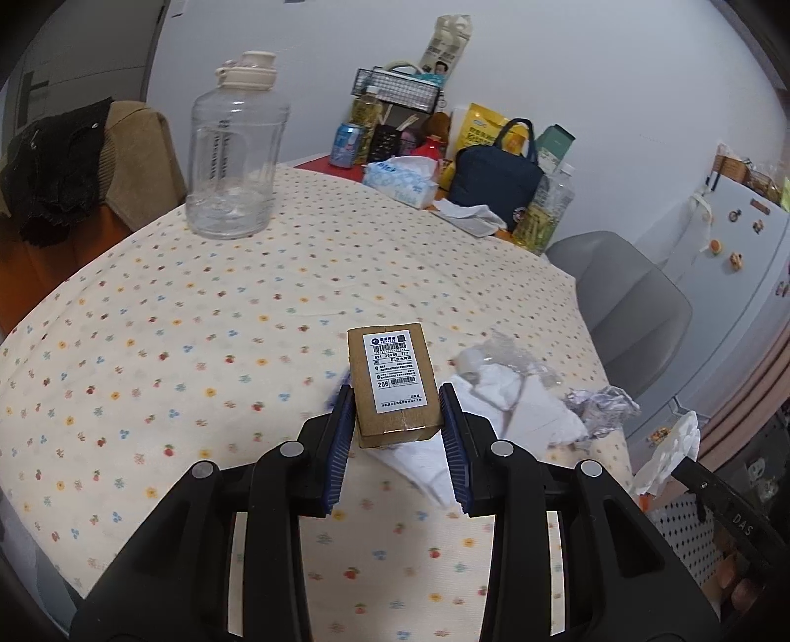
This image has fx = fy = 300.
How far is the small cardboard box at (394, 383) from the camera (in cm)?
11.3
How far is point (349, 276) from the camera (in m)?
0.340
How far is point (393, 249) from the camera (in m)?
0.417
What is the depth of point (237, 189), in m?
0.299
